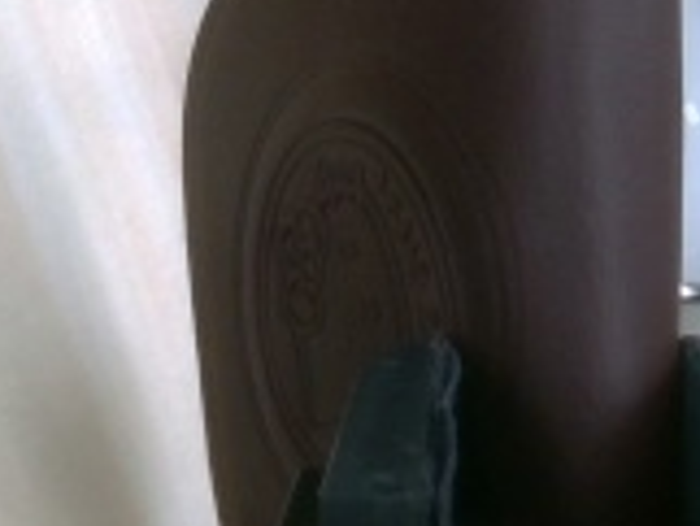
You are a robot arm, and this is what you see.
How far away from the viewer does the brown leather pouch at x=450, y=245 sit?
Options: 99 mm | 160 mm
=> 99 mm
pixel x=402, y=436 further from lens than pixel x=36, y=445
Options: Yes | No
=> No
Out of pixel x=84, y=406 and pixel x=445, y=45, which one is the farther away?
Options: pixel x=445, y=45 | pixel x=84, y=406
=> pixel x=84, y=406
